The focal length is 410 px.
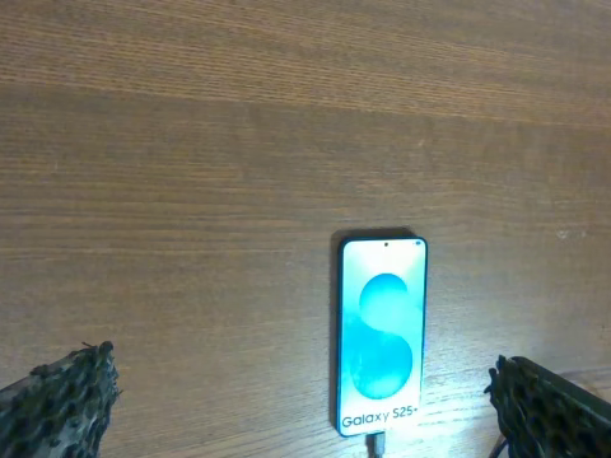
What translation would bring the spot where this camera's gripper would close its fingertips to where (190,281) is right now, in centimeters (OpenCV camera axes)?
(-7.9, 0.2, 18.9)

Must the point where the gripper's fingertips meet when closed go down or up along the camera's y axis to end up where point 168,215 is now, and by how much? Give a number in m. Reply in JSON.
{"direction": "up", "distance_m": 0.043}

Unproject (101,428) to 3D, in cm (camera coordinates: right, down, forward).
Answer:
(-4.6, 4.5, 9.3)

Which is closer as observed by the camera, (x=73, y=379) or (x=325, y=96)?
(x=73, y=379)

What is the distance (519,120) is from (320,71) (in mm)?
193

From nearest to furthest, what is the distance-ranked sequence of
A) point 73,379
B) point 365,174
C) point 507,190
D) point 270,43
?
point 73,379 < point 270,43 < point 365,174 < point 507,190

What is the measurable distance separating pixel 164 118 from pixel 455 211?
0.787ft

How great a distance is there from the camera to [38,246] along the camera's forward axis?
0.831ft

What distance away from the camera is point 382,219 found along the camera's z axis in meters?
0.328

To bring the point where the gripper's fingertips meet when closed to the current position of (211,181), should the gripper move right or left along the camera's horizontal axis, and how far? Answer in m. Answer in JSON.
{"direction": "left", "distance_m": 0.064}

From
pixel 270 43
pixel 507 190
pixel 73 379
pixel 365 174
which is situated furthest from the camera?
pixel 507 190

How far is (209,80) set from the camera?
0.278 meters

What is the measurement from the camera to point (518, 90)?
36.2cm

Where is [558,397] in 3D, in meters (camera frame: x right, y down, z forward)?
(0.046, 0.031, 0.074)

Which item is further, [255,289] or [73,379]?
[255,289]

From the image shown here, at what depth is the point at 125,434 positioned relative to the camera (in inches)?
10.94

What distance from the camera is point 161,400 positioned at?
0.931ft

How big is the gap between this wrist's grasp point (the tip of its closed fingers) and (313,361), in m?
0.234

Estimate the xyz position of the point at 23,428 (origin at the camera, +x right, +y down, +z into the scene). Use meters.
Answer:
(-0.047, 0.033, 0.069)

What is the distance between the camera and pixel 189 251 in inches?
11.11

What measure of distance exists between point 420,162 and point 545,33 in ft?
0.578

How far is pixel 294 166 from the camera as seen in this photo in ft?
0.989

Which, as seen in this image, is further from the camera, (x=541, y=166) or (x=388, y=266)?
(x=541, y=166)

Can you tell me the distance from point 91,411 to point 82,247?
0.654 feet

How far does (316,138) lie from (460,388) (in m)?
0.255

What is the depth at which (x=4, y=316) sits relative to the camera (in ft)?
0.821

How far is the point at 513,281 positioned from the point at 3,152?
40.4 cm
